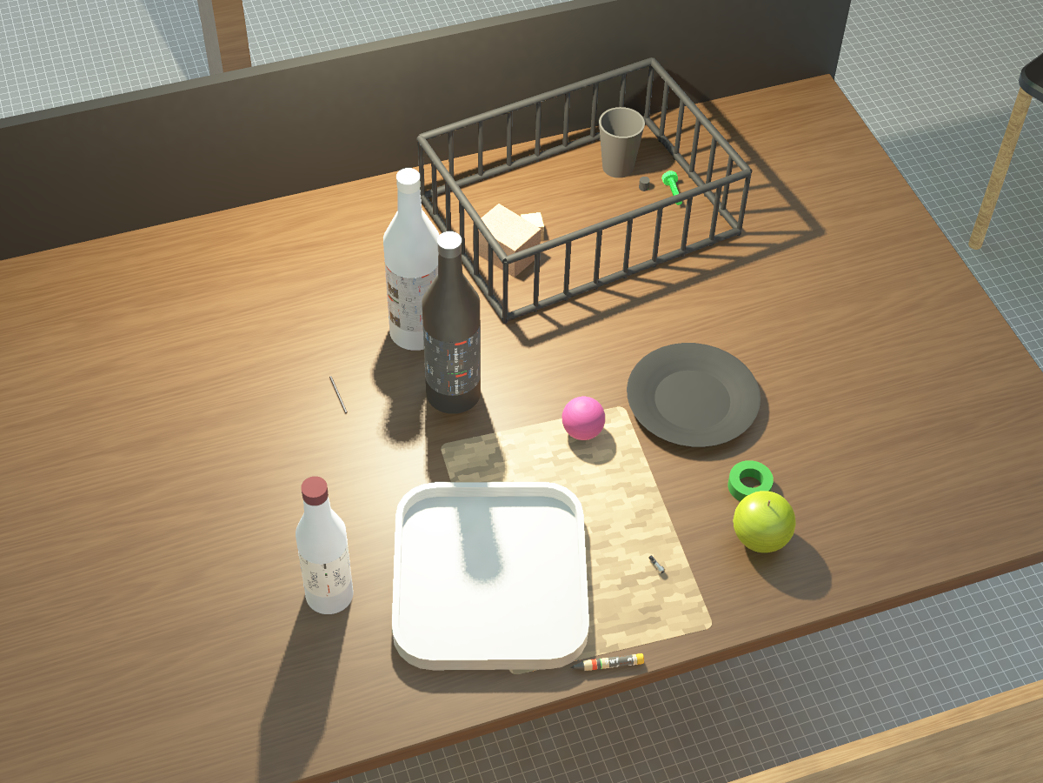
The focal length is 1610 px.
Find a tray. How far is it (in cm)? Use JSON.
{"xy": [489, 576], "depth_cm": 204.6}
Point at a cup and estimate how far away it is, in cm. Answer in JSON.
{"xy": [620, 140], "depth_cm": 244.1}
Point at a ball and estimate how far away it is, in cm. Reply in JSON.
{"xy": [583, 418], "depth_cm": 214.6}
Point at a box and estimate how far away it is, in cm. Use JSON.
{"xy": [509, 237], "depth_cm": 234.9}
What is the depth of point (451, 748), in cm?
267.2
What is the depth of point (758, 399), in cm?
221.7
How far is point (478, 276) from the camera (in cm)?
236.0
